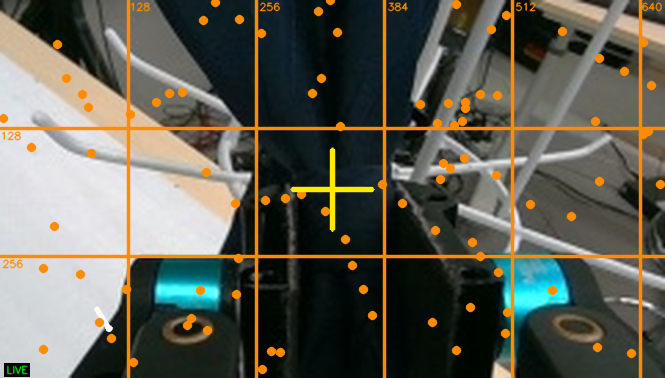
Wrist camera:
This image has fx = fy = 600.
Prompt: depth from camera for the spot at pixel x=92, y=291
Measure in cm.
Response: 38.0 centimeters

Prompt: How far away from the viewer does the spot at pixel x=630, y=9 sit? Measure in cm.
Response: 130.8 centimeters

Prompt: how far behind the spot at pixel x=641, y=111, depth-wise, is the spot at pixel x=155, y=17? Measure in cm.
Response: 61.6 centimeters

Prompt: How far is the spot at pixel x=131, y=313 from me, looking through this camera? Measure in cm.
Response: 8.0 centimeters

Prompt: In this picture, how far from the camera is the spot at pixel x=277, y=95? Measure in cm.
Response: 9.8 centimeters

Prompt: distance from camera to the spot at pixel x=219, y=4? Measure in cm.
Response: 9.5 centimeters

